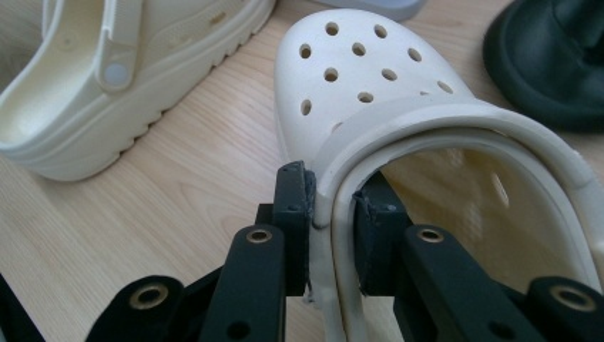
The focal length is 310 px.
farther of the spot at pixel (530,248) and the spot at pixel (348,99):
the spot at pixel (348,99)
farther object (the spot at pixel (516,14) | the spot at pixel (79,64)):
the spot at pixel (79,64)
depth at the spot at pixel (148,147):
248mm
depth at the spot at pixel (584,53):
185mm
